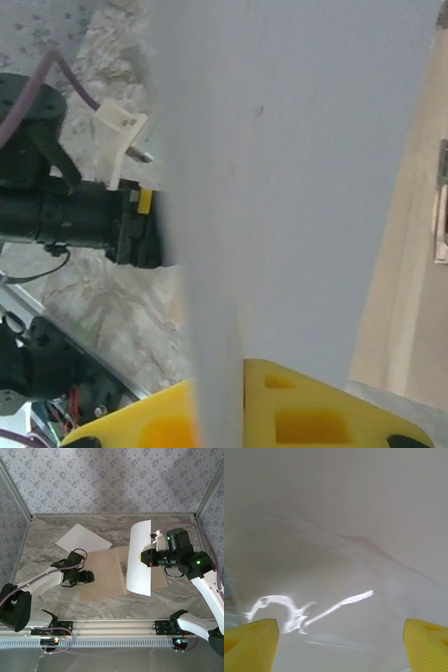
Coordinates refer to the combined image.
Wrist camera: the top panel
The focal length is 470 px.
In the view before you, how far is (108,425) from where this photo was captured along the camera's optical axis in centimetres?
6.8

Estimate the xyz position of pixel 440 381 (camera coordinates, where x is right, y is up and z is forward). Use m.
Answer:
(0.160, -0.117, 0.340)

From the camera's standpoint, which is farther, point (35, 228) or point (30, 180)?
point (35, 228)

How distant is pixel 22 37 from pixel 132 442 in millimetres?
799

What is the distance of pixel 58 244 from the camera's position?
37.8 cm

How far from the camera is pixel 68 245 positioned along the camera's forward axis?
0.38 metres

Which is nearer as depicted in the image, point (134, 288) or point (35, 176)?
point (35, 176)

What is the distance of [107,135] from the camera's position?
40.4 centimetres

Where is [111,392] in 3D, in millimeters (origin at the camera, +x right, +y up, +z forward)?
(-127, -190, 531)

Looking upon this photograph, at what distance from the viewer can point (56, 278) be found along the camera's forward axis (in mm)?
650

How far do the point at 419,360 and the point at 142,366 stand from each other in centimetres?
29.8

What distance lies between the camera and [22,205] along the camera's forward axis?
0.34 metres

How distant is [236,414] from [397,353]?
12.99 inches

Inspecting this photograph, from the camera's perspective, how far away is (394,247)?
1.245 feet

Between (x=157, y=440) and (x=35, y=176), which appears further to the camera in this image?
(x=35, y=176)

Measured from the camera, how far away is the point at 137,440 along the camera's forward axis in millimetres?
66

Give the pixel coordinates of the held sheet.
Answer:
(285, 102)

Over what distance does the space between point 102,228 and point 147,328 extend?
0.19 metres
